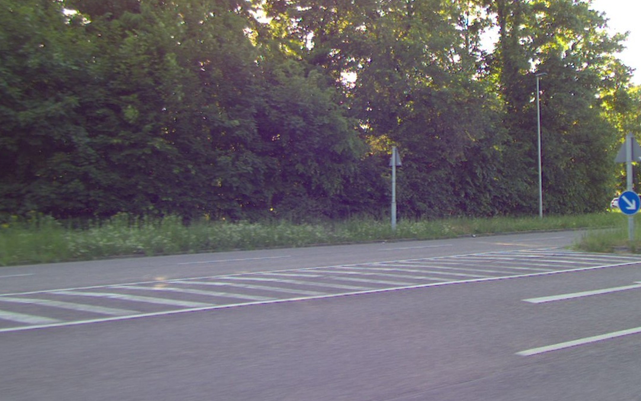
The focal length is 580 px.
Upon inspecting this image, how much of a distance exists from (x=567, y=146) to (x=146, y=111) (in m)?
26.9

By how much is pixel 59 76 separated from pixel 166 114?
391 cm

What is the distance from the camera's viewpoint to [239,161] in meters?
23.5

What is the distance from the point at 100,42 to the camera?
79.0 feet

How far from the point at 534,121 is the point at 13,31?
28074mm

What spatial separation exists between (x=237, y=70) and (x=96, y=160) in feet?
20.7

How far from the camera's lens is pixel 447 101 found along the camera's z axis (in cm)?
2966

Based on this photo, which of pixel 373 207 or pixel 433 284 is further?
pixel 373 207

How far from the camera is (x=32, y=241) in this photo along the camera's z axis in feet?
51.4

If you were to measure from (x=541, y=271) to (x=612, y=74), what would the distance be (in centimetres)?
3716

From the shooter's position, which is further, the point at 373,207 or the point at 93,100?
the point at 373,207

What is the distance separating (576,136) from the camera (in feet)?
128

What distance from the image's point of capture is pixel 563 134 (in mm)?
38603

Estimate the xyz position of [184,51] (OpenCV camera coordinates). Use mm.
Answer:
(-5328, -5625, 22850)

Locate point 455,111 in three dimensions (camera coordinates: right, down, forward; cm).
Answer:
(795, -502, 3396)

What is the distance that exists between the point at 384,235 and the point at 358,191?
5.89 metres

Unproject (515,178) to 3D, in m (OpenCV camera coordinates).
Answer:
(11.44, -1.22, 33.88)

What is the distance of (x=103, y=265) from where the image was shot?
12767mm

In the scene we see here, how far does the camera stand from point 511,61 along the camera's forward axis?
38.2 m

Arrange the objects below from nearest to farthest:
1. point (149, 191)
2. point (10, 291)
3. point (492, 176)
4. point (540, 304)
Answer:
point (540, 304), point (10, 291), point (149, 191), point (492, 176)

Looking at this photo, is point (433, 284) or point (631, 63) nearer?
point (433, 284)

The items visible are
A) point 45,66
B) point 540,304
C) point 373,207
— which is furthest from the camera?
point 373,207

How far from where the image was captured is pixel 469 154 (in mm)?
33085
